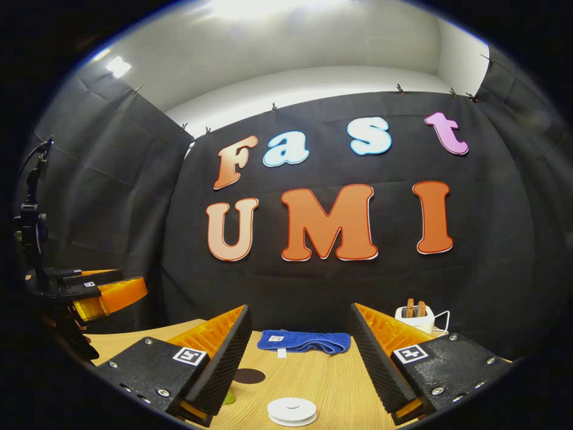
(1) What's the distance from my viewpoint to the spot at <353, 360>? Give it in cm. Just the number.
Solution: 41
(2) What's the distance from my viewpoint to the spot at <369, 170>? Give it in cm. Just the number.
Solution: 69
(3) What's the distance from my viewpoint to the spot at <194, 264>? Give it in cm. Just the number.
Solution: 85
